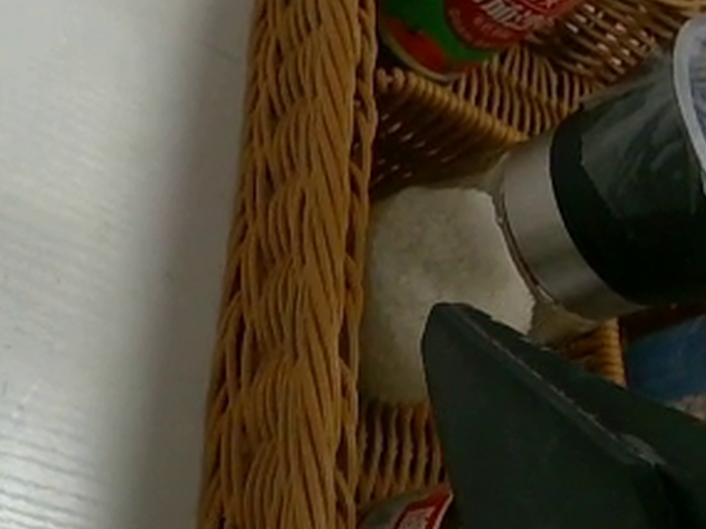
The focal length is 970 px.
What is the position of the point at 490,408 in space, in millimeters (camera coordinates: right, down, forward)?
(16, 17, 125)

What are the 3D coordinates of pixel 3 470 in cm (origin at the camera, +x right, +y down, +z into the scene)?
(-8.5, 5.1, 22.8)

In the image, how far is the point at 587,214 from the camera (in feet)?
0.753

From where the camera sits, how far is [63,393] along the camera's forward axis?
24.5 cm

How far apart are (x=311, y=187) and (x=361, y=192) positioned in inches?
0.52

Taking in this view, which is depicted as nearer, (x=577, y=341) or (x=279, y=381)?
(x=279, y=381)

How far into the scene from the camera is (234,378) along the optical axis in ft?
0.876

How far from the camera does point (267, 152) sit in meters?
0.296

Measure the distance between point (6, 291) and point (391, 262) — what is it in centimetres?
10.5

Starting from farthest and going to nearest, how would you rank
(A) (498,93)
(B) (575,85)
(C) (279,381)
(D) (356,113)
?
(B) (575,85), (A) (498,93), (D) (356,113), (C) (279,381)

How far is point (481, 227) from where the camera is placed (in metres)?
0.259

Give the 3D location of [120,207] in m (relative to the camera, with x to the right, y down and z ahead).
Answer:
(-0.068, -0.017, 0.278)

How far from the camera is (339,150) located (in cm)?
25.5

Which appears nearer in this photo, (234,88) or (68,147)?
(68,147)

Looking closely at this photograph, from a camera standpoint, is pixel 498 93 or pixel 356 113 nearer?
pixel 356 113

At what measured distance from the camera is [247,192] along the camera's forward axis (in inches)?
11.74

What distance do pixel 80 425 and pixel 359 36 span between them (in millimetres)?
133

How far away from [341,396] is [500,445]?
0.362 feet

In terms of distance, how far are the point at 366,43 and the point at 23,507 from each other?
0.157m

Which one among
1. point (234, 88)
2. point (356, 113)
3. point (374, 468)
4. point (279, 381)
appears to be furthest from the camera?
point (234, 88)

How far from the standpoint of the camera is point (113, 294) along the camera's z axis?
266 mm

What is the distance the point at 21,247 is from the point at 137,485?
7.1cm

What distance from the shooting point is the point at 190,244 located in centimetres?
28.9
